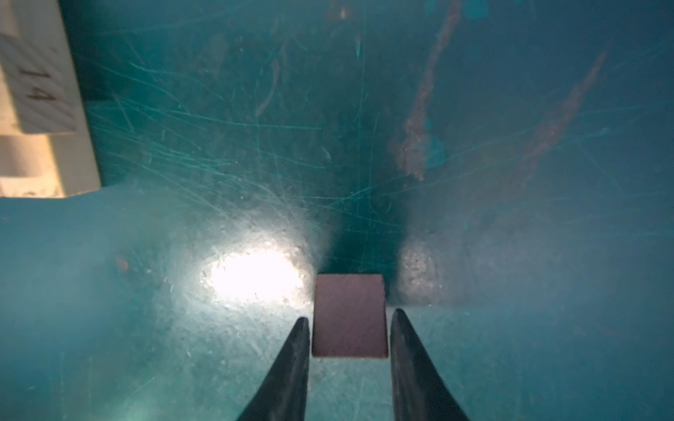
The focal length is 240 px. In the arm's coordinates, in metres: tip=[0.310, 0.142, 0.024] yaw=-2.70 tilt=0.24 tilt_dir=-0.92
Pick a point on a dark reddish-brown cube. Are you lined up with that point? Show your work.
Dark reddish-brown cube: at (349, 302)
Going straight down, the gripper lands at: (335, 328)
Offset right in the image ≈ 0.006 m
Offset up in the image ≈ 0.010 m
Image right, in the arm's axes = (cos(yaw), sin(yaw)) = (cos(-2.70), sin(-2.70)) = (-0.904, -0.427)
Image up, in the arm's axes = (-sin(yaw), cos(yaw)) = (0.427, -0.904)
Move = offset right × image right + offset up × image up = 0.006 × (-0.904, -0.427) + 0.010 × (0.427, -0.904) = (-0.001, -0.012) m
New position = tip + move = (0.310, 0.142) + (-0.001, -0.012) = (0.309, 0.130) m
Length of the move = √((-0.001)² + (-0.012)²) = 0.012 m
Lined up (within 0.02 m)? 0.012 < 0.02, so yes
